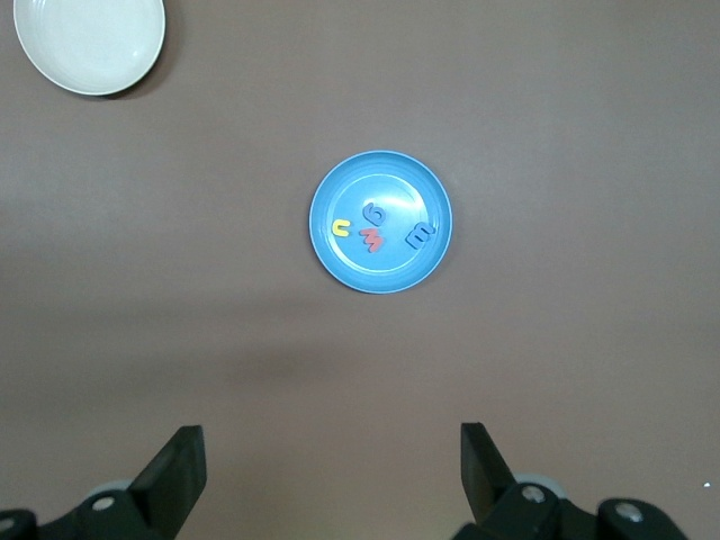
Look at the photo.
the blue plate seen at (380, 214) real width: 0.198m
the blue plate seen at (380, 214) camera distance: 0.621m
